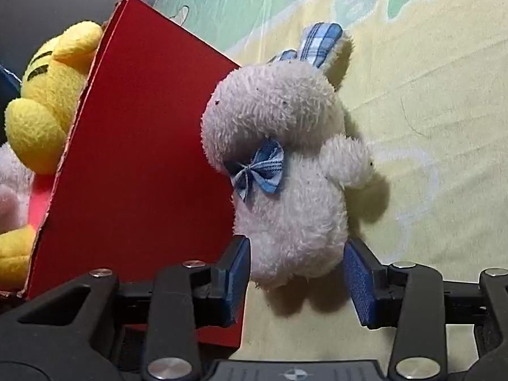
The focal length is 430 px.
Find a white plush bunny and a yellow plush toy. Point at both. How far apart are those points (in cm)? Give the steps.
White plush bunny: pixel (274, 120), depth ≈ 20.7 cm
Yellow plush toy: pixel (37, 120), depth ≈ 19.0 cm
Gap in the image plane ≈ 12.3 cm
Depth gap = 20.7 − 19.0 = 1.7 cm
Total distance = √(gap in the image plane² + depth gap²) = √(12.3² + 1.7²) = 12.4 cm
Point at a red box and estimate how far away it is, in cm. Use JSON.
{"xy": [138, 202], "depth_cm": 21.7}
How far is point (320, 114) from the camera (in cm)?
21.1
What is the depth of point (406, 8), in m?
0.254
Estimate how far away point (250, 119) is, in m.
0.209
